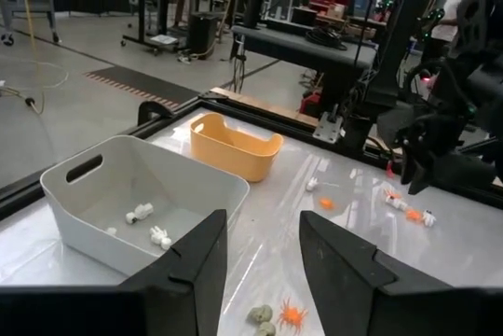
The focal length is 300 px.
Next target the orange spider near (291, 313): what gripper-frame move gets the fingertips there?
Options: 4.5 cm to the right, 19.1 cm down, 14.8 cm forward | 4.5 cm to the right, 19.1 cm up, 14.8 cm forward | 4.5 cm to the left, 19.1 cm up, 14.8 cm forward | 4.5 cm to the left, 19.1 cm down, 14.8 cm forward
4.5 cm to the right, 19.1 cm down, 14.8 cm forward

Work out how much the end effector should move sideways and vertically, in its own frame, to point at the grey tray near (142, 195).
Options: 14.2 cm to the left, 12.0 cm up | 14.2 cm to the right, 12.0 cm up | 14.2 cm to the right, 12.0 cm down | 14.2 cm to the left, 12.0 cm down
14.2 cm to the left, 12.0 cm down

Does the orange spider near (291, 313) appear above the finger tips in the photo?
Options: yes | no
no

